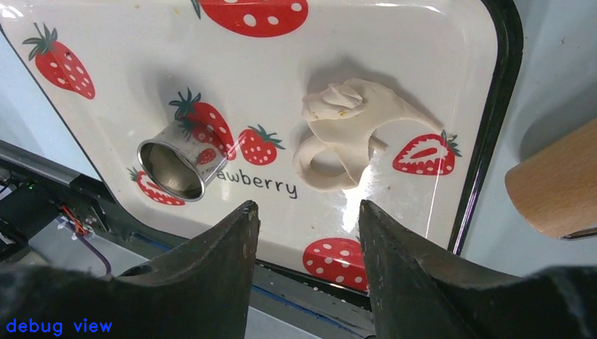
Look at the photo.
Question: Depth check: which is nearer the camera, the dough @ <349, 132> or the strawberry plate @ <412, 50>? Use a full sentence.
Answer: For the dough @ <349, 132> versus the strawberry plate @ <412, 50>, closer to the camera is the strawberry plate.

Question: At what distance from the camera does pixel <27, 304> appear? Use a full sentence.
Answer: Pixel <27, 304> has a depth from the camera of 3.3 centimetres.

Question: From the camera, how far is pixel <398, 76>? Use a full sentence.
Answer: Pixel <398, 76> appears at a camera distance of 17.3 centimetres.

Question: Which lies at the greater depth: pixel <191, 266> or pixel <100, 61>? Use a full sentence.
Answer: When pixel <191, 266> and pixel <100, 61> are compared by camera distance, the farther is pixel <100, 61>.

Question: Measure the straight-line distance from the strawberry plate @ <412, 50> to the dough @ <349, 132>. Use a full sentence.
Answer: The real-world distance between the strawberry plate @ <412, 50> and the dough @ <349, 132> is approximately 5.9 centimetres.

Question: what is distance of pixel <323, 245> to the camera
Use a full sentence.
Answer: In camera coordinates, pixel <323, 245> has a depth of 30.4 centimetres.

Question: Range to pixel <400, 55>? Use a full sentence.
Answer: The z-distance from the camera to pixel <400, 55> is 16.5 centimetres.

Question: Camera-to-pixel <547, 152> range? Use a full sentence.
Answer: The range from the camera to pixel <547, 152> is 15.5 centimetres.

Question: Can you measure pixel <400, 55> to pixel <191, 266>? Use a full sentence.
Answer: The 3D distance between pixel <400, 55> and pixel <191, 266> comes to 14.1 centimetres.

